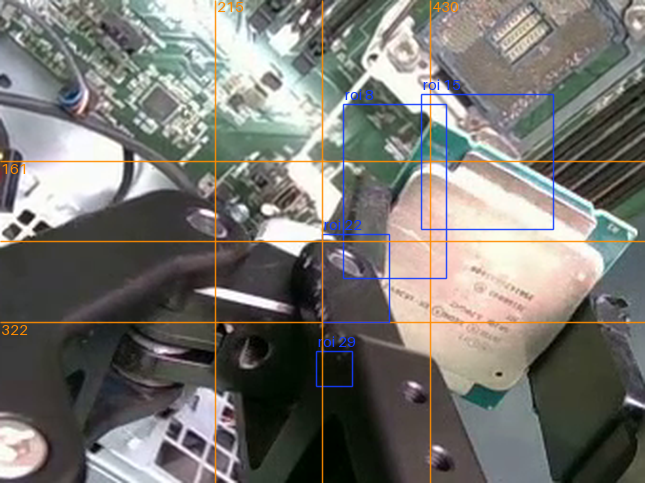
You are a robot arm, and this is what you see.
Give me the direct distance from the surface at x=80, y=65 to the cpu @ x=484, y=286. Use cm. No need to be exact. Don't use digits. Twenty-two centimetres
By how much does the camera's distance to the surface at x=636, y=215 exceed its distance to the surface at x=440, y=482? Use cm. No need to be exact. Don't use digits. Twenty-three centimetres
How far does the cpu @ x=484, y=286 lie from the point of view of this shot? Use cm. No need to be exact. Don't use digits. Fifteen centimetres
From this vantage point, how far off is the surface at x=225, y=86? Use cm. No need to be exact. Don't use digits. Thirty centimetres
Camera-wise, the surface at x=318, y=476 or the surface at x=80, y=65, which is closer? The surface at x=318, y=476
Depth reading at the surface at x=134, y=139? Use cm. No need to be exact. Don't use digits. Thirty-two centimetres
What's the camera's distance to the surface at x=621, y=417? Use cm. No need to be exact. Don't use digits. Twelve centimetres
